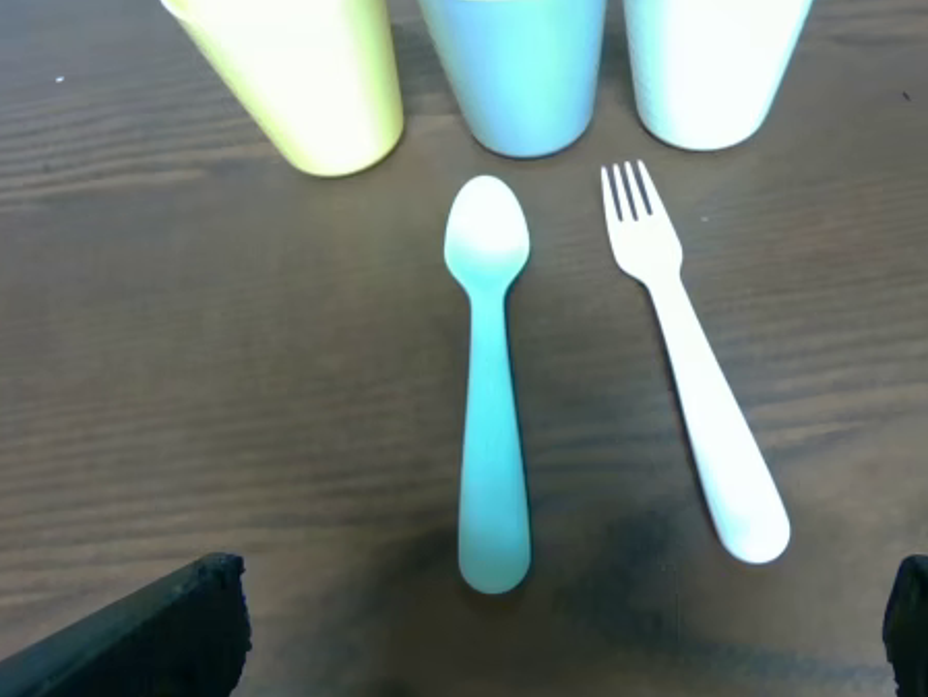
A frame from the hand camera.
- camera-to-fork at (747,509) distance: 20.4 centimetres
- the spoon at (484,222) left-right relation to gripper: left
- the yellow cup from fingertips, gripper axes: 9.0 centimetres to the left, 7.0 centimetres up and 18.1 centimetres forward
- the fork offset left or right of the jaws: 5.9 centimetres to the right
